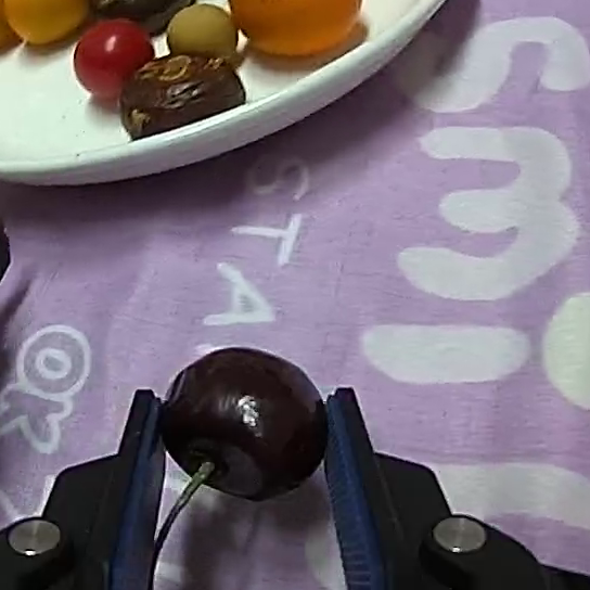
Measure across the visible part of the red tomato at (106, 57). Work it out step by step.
Physical size ≈ 2.8 cm
Edge pixels: (83, 85), (136, 24)
Size in pixels = √((136 − 83)² + (85 − 24)²) = 81 px
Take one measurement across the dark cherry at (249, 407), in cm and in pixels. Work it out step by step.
Physical size ≈ 2.7 cm
Edge pixels: (225, 493), (265, 353)
Size in pixels = √((265 − 225)² + (493 − 353)²) = 146 px
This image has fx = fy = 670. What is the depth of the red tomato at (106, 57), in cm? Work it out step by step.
Distance = focal length × physical size / size in pixels = 670 × 2.8 / 81 = 23.2 cm
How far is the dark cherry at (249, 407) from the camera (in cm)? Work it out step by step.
Distance = focal length × physical size / size in pixels = 670 × 2.7 / 146 = 12.4 cm
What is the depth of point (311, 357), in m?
0.163
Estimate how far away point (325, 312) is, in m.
0.170
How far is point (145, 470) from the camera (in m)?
0.096
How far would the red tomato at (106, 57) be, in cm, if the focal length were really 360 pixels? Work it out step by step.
Distance = focal length × physical size / size in pixels = 360 × 2.8 / 81 = 12.4 cm
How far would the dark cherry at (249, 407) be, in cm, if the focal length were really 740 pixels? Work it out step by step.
Distance = focal length × physical size / size in pixels = 740 × 2.7 / 146 = 13.7 cm
